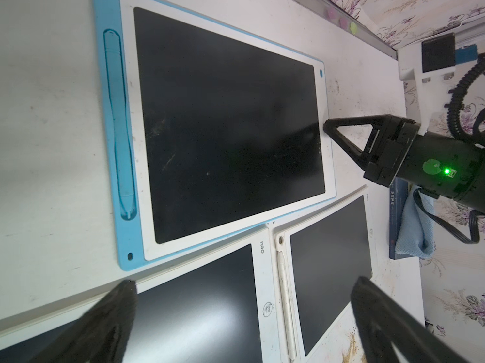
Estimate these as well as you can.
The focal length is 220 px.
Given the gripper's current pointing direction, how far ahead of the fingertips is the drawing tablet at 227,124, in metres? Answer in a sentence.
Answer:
The gripper's remaining advance to be level with the drawing tablet at 227,124 is 0.143 metres.
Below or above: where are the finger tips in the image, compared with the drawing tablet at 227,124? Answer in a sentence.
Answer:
The finger tips appear below the drawing tablet at 227,124 in the image.
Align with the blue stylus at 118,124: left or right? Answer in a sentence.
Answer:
With respect to the fingers, the blue stylus at 118,124 is located on the left.
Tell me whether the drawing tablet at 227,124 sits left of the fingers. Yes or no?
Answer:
yes
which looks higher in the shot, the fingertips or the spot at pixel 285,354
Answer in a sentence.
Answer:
The fingertips are higher in the shot.
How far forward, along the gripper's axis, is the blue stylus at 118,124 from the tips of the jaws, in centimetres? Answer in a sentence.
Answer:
For the fingertips to be even with the blue stylus at 118,124, the arm must advance 8.8 centimetres.
